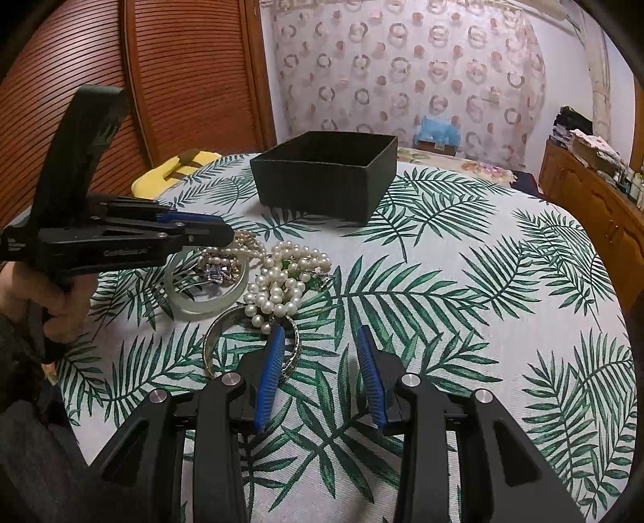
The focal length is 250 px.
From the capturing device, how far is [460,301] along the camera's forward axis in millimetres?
154

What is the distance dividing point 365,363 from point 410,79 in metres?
2.160

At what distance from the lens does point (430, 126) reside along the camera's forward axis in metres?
1.604

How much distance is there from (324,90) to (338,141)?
201.6 centimetres

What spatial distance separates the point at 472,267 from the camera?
0.573 ft

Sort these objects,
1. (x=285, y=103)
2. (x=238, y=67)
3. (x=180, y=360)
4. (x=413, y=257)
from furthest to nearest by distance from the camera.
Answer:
1. (x=285, y=103)
2. (x=238, y=67)
3. (x=413, y=257)
4. (x=180, y=360)

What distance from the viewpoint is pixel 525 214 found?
0.226 meters

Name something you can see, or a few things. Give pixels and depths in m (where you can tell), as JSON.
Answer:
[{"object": "sparkly brooch", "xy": [219, 274], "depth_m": 0.182}, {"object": "metal bangle", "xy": [211, 342]}, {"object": "yellow cushion", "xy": [161, 177], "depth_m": 0.588}, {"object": "tablecloth", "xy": [483, 322], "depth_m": 0.138}, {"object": "wooden louvred door", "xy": [161, 81]}]

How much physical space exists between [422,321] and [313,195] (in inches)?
5.99

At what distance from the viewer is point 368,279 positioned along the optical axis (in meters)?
0.178

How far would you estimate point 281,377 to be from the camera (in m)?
0.127

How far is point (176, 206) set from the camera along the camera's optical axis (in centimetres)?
31.6

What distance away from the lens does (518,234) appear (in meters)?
0.199

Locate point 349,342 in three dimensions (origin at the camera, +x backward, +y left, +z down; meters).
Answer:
(-0.143, -0.017, 0.042)

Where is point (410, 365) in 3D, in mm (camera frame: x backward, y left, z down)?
(-127, -51, 53)

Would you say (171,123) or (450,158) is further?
(450,158)

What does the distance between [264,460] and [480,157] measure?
87.99 inches

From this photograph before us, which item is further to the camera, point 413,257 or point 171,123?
point 171,123
